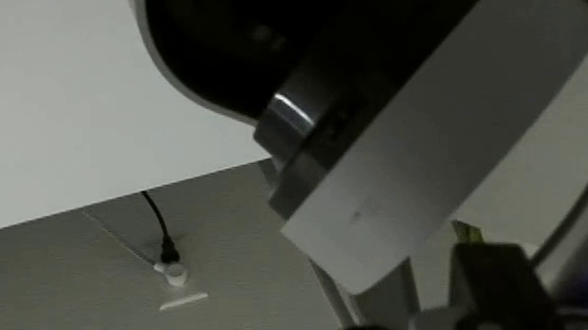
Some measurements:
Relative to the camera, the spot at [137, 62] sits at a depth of 60.4cm.
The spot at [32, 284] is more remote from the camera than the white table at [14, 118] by 51.6cm.
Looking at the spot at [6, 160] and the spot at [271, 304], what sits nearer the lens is the spot at [6, 160].
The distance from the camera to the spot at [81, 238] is 115.4cm.
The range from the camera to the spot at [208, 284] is 111.3cm.
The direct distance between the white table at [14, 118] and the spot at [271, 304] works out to 57.5cm.
